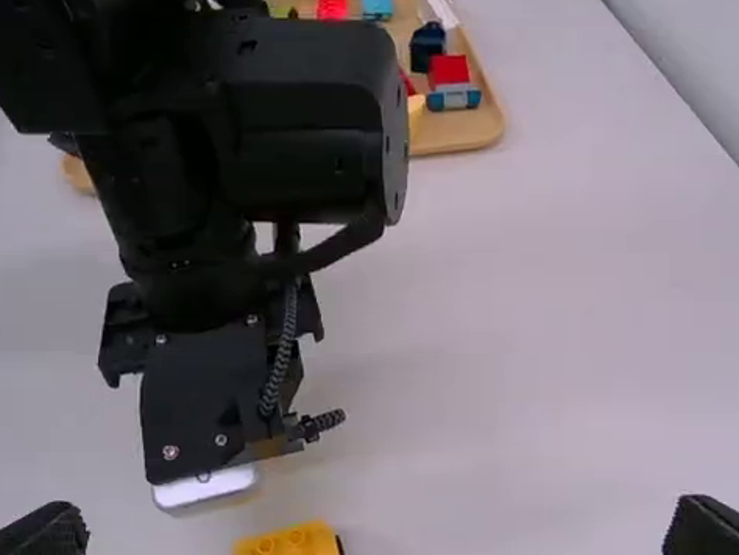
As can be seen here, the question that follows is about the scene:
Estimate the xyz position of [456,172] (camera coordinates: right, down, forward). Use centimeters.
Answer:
(7.3, -8.8, 52.0)

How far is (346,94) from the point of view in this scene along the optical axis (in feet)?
0.625

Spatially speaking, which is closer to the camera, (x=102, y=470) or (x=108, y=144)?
(x=108, y=144)

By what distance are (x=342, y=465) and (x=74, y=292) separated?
9.34 inches

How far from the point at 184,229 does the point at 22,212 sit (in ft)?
1.095

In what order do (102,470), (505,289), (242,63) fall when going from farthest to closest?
(505,289) > (102,470) > (242,63)

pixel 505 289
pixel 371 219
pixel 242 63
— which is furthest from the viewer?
pixel 505 289

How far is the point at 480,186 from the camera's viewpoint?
0.510m

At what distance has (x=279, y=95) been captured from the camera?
0.633 ft

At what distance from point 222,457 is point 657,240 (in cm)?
38.4

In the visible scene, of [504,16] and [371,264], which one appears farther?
[504,16]

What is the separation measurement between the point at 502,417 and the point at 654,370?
0.111 metres

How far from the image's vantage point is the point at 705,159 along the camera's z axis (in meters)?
0.530

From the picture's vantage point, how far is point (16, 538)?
0.254 ft

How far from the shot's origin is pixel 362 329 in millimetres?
422

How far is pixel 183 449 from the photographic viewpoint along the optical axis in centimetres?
22.9

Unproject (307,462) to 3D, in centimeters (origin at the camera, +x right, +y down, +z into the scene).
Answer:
(-3.7, 11.1, 36.3)

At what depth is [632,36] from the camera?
652 millimetres

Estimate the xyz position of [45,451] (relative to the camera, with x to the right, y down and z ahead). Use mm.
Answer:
(-198, 106, 369)

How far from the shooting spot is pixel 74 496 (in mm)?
351

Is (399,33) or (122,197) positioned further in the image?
(399,33)

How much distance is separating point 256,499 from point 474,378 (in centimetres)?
15.7

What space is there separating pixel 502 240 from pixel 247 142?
0.303 metres
